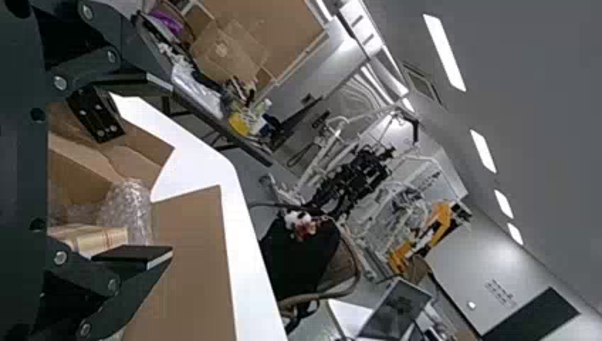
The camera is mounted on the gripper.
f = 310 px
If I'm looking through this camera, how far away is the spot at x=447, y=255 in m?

approximately 8.51 m

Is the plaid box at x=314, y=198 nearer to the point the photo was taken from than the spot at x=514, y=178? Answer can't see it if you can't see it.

can't see it

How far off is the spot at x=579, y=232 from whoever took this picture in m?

approximately 4.60 m

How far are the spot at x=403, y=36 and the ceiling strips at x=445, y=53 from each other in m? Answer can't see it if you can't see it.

approximately 1.07 m

